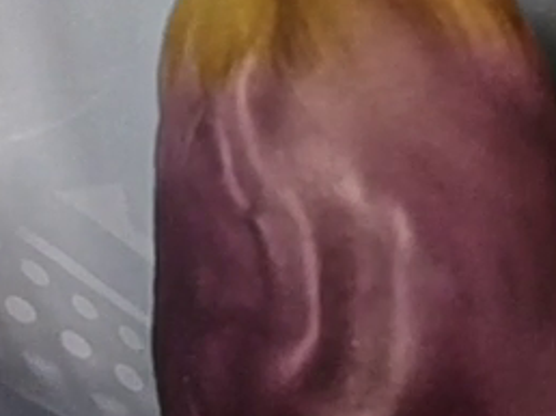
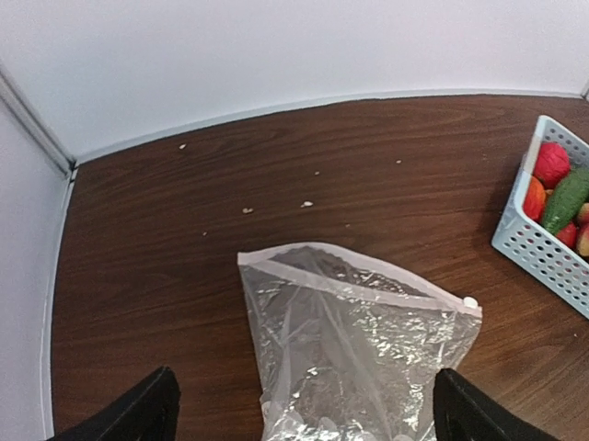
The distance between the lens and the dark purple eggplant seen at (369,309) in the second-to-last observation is 7 cm.
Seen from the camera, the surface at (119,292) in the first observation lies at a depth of 13 cm.
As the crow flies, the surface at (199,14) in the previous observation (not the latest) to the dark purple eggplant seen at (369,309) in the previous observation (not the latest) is 3 cm.
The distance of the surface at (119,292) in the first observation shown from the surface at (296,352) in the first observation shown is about 6 cm.
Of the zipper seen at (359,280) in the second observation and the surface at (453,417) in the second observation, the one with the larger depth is the zipper seen at (359,280) in the second observation.
